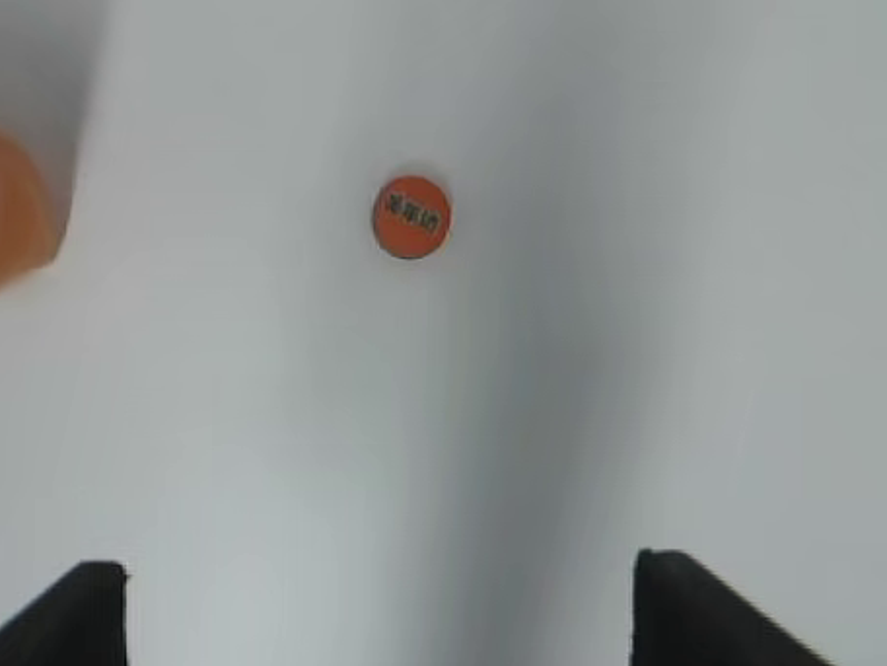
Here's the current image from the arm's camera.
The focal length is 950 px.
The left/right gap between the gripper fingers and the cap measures 14 millimetres to the right.
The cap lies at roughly 349 millimetres from the camera.
